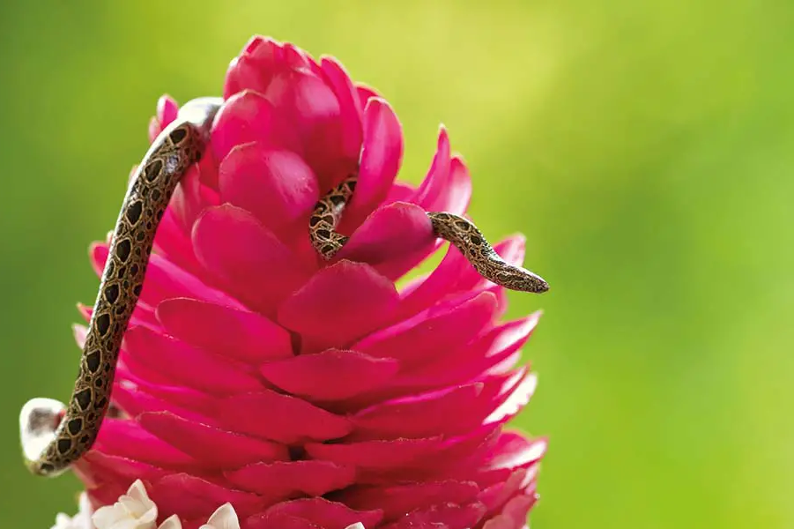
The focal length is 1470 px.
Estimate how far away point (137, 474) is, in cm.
30.5
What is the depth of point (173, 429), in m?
0.29
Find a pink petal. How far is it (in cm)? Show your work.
Location: (211, 442)
Opposite edges: (138, 420), (288, 458)
Span in the image = sqrt((288 - 138)^2 + (458 - 420)^2) = 155 px
Physical span ≈ 3.1 cm
Distance = focal length * physical span / span in the image = 1470 * 3.1 / 155 = 29.4 cm
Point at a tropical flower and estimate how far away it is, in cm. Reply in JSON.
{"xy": [308, 354], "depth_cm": 29.1}
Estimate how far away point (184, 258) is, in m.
0.32
